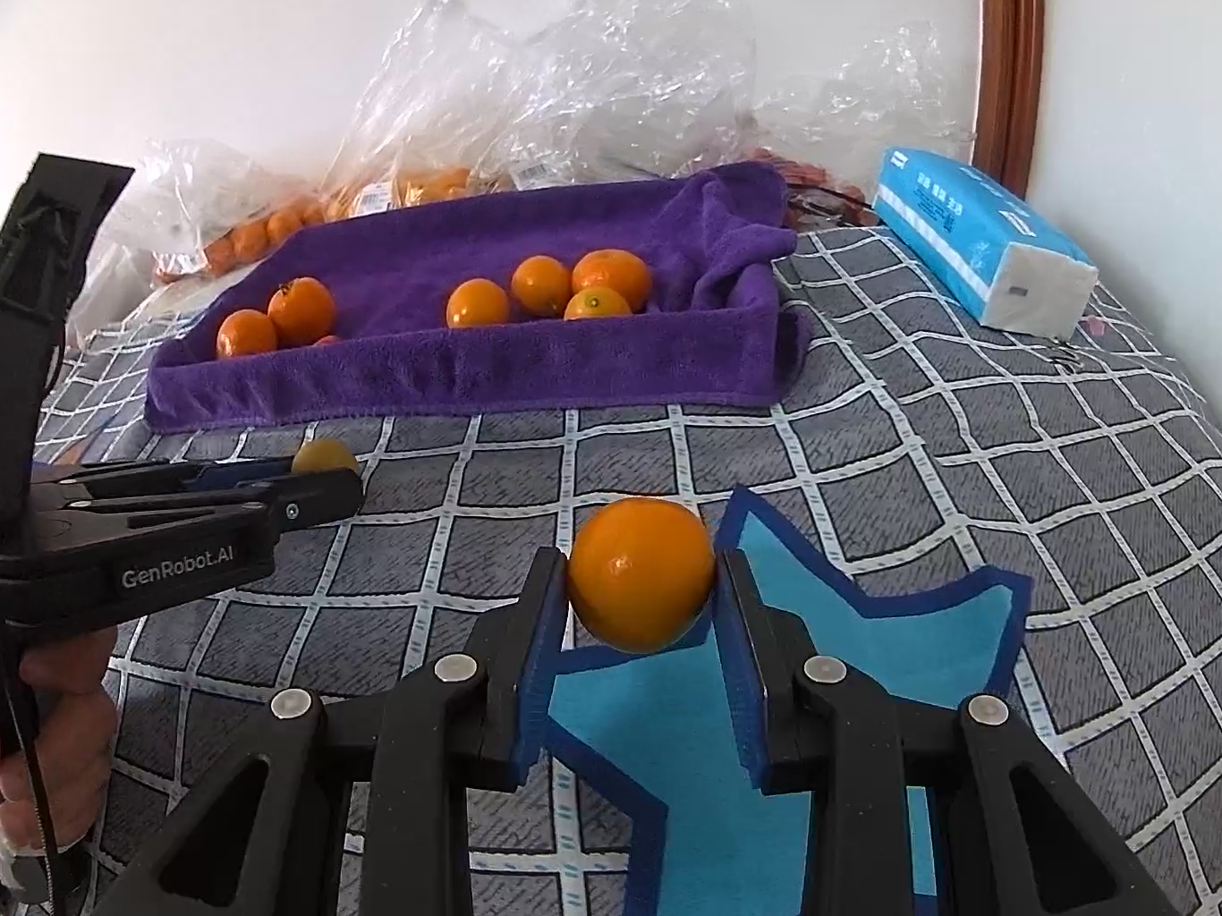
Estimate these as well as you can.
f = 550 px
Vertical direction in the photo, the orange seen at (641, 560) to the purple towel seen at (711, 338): up.
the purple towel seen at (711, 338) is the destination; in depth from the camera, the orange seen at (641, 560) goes farther
